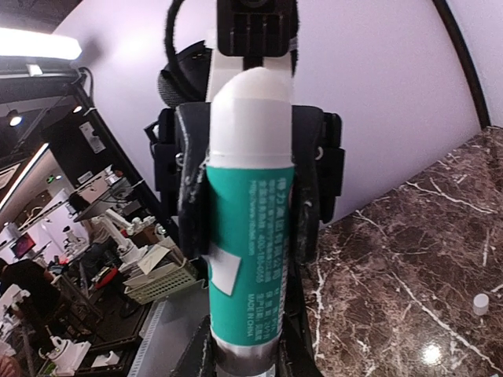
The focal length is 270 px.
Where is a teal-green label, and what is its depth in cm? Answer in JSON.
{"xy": [248, 224], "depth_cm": 6.3}
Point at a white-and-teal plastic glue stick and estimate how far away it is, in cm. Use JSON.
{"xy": [250, 166], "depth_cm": 6.1}
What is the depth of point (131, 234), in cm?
121.6
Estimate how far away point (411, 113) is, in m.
0.62
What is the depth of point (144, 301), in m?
0.86
